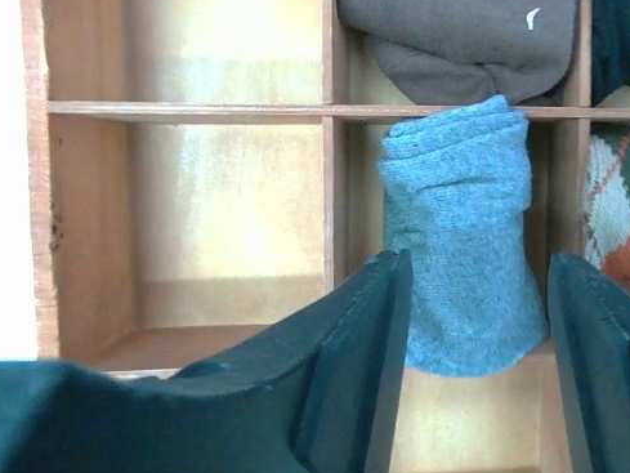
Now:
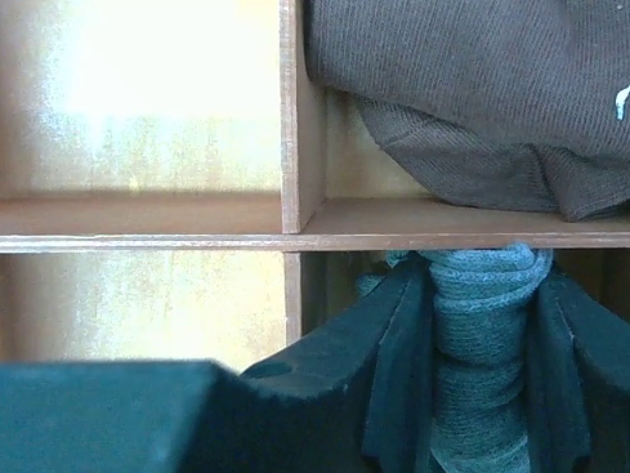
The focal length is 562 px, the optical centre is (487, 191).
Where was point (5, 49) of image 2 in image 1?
[144, 17]
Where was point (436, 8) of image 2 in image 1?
out of view
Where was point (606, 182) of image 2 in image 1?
[531, 80]
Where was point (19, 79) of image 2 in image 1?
[151, 36]
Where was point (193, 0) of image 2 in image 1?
out of view
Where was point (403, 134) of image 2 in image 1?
[400, 62]
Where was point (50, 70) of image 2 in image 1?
[170, 29]
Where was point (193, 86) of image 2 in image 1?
[261, 40]
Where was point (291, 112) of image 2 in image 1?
[328, 29]
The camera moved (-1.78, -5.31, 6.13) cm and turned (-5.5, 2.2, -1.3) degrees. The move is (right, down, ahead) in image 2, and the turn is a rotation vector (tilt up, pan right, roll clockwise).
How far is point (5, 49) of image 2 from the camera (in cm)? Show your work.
In image 1: (144, 17)
Lens distortion: too large to triangulate
Depth by eye ~ 13.4 cm
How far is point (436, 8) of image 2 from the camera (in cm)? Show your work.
In image 1: out of view, so can't triangulate
Depth by eye ~ 10.8 cm
